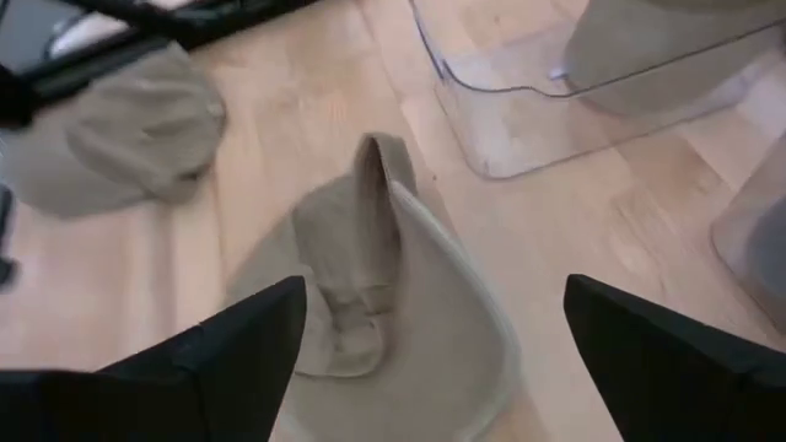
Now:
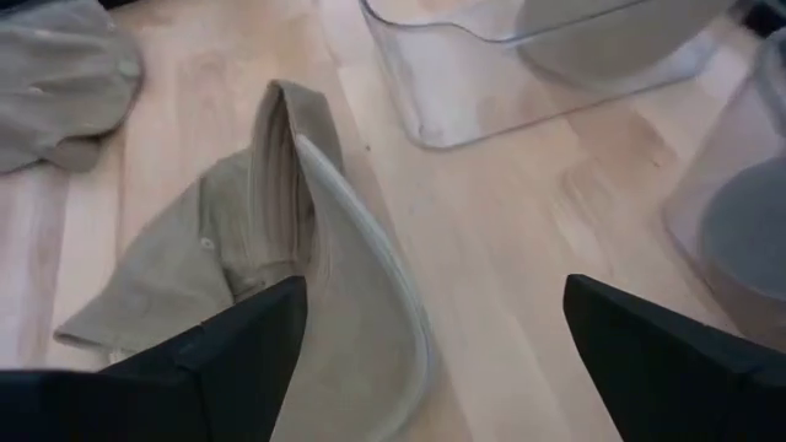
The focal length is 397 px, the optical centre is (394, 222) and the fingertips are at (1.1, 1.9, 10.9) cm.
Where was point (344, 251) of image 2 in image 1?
[436, 276]
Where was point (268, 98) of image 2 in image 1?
[363, 148]
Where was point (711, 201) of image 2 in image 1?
[756, 226]
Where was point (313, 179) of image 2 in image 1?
[405, 217]
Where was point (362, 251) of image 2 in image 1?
[453, 277]
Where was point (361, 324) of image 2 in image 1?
[451, 337]
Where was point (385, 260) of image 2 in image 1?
[476, 284]
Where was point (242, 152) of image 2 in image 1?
[327, 187]
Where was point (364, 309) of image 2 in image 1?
[453, 324]
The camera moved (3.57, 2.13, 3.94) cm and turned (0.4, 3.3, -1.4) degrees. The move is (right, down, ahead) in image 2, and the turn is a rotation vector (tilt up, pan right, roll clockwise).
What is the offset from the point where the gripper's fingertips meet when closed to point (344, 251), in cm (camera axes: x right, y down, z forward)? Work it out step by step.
In image 1: (436, 276)
Lens distortion: small
Corrected for the turn = (436, 276) rotated by (-0.4, -3.3, 1.4) degrees = (412, 279)
Shift in x = 412 - 344 = 68 px
Pixels from centre = 412 - 394 = 18 px
Depth = (focal length * move right - pixels from centre * move ahead) / shift = (397 * 3.57 - 18 * 3.94) / 68 = (1417.29 - 70.92) / 68 = 1346.37 / 68 = 19.8 cm
Right of the camera = (x - centre x) * depth / focal length = (344 - 394) * 19.8 / 397 = -2.5 cm
Down from the camera = (y - centre y) * depth / focal length = (251 - 222) * 19.8 / 397 = 1.4 cm
Offset = (right, down, depth) - fingertips = (-2.5, 1.4, 19.8) - (1.1, 1.9, 10.9) = (-3.6, -0.5, 8.9) cm
Between the fingers? no
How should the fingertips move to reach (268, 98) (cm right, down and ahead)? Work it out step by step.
In image 1: (363, 148)
Lens distortion: small
Corrected for the turn = (363, 148) rotated by (-0.4, -3.3, 1.4) degrees = (342, 149)
Shift in x = 342 - 268 = 74 px
Pixels from centre = 342 - 394 = -52 px
Depth = (focal length * move right - pixels from centre * move ahead) / shift = (397 * 3.57 - (-52) * 3.94) / 74 = (1417.29 - (-204.88)) / 74 = 1622.17 / 74 = 21.9 cm
Right of the camera = (x - centre x) * depth / focal length = (268 - 394) * 21.9 / 397 = -7.0 cm
Down from the camera = (y - centre y) * depth / focal length = (98 - 222) * 21.9 / 397 = -6.8 cm
Offset = (right, down, depth) - fingertips = (-7.0, -6.8, 21.9) - (1.1, 1.9, 10.9) = (-8.1, -8.7, 11.0) cm
Between the fingers? no
